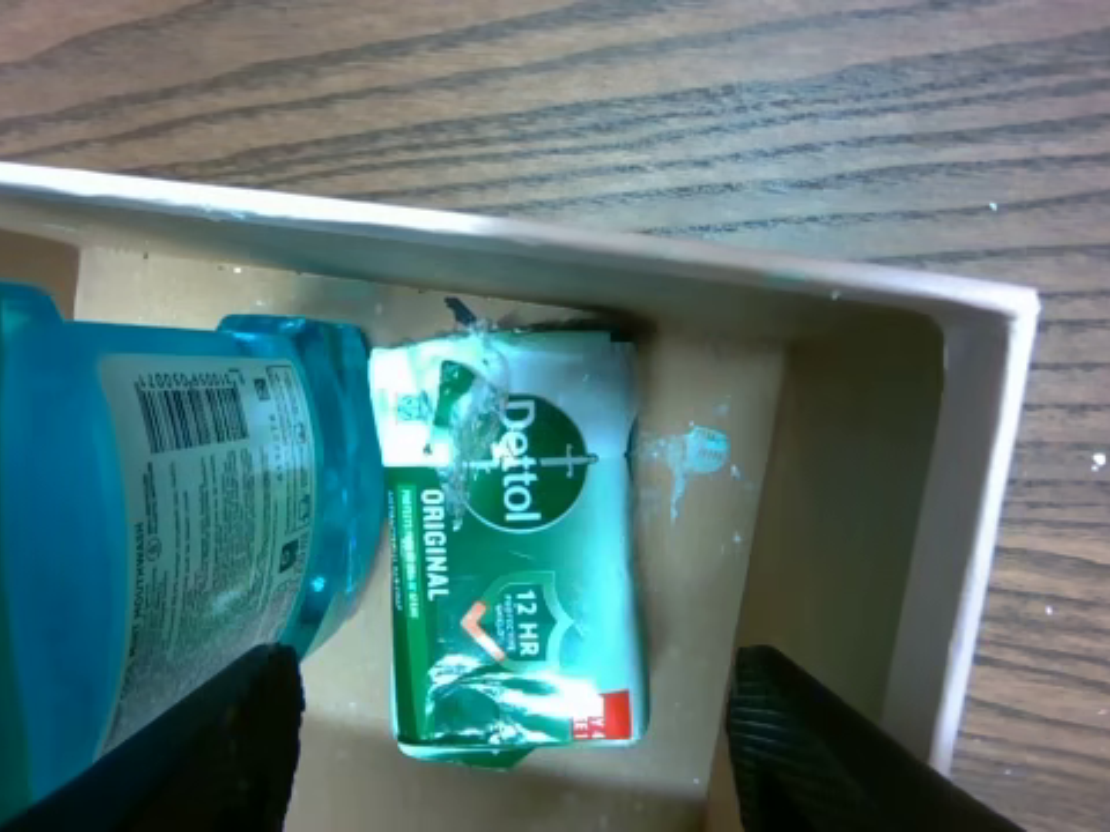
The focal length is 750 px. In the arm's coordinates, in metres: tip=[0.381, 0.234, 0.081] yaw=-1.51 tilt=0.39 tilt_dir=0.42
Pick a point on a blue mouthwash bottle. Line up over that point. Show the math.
Blue mouthwash bottle: at (79, 495)
Where the gripper would land: (541, 567)
Error right in the image ≈ -0.048 m
Error up in the image ≈ 0.025 m
Image right, in the arm's axes = (cos(yaw), sin(yaw)) = (cos(-1.51), sin(-1.51)) = (0.061, -0.998)
Image up, in the arm's axes = (-sin(yaw), cos(yaw)) = (0.998, 0.061)
Move = error right × image right + error up × image up = -0.048 × (0.061, -0.998) + 0.025 × (0.998, 0.061) = (0.022, 0.049) m
Target = tip + move = (0.381, 0.234) + (0.022, 0.049) = (0.403, 0.283) m
Distance to move = √(0.022² + 0.049²) = 0.054 m
Lined up before the move (within 0.02 m)? 0.054 ≥ 0.02, so no
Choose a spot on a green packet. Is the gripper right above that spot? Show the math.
Green packet: at (505, 405)
Where the gripper would land: (541, 567)
Error right in the image ≈ -0.008 m
Error up in the image ≈ 0.033 m
Image right, in the arm's axes = (cos(yaw), sin(yaw)) = (cos(-1.51), sin(-1.51)) = (0.061, -0.998)
Image up, in the arm's axes = (-sin(yaw), cos(yaw)) = (0.998, 0.061)
Move = error right × image right + error up × image up = -0.008 × (0.061, -0.998) + 0.033 × (0.998, 0.061) = (0.032, 0.010) m
Target = tip + move = (0.381, 0.234) + (0.032, 0.010) = (0.413, 0.244) m
Distance to move = √(0.032² + 0.010²) = 0.034 m
Lined up (within 0.02 m)? 0.034 ≥ 0.02, so no
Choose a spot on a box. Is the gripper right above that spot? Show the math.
Box: at (845, 366)
Where the gripper would land: (541, 567)
Error right in the image ≈ 0.054 m
Error up in the image ≈ 0.041 m
Image right, in the arm's axes = (cos(yaw), sin(yaw)) = (cos(-1.51), sin(-1.51)) = (0.061, -0.998)
Image up, in the arm's axes = (-sin(yaw), cos(yaw)) = (0.998, 0.061)
Move = error right × image right + error up × image up = 0.054 × (0.061, -0.998) + 0.041 × (0.998, 0.061) = (0.044, -0.051) m
Target = tip + move = (0.381, 0.234) + (0.044, -0.051) = (0.425, 0.183) m
Distance to move = √(0.044² + (-0.051)²) = 0.067 m
Lined up (within 0.02 m)? 0.067 ≥ 0.02, so no
